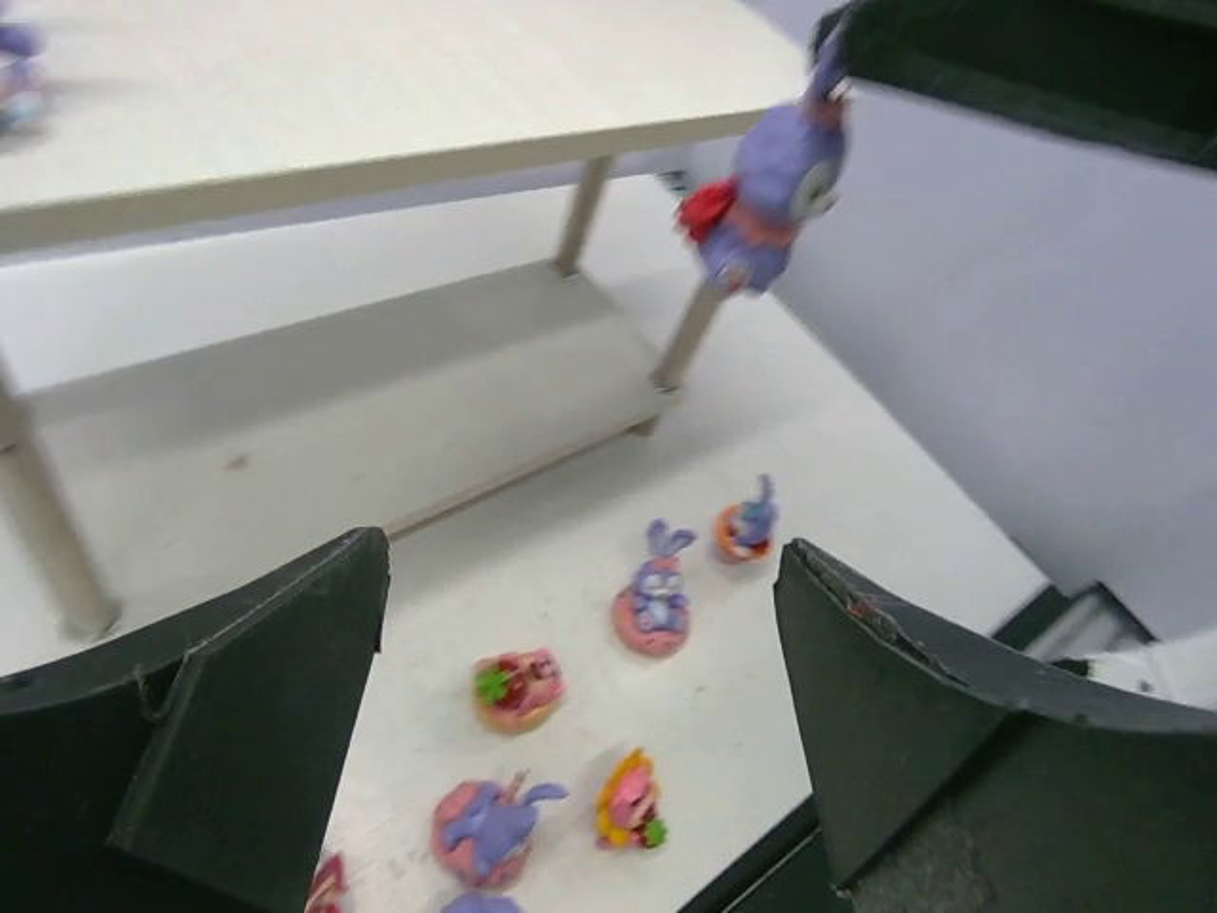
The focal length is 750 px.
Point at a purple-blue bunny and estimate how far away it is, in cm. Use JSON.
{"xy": [660, 603], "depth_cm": 57.4}
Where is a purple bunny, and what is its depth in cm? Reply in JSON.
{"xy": [742, 219], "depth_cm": 21.3}
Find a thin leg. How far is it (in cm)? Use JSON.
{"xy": [590, 191], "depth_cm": 65.3}
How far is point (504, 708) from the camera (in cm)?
48.6
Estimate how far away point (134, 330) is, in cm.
61.5
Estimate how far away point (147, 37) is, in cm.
28.5
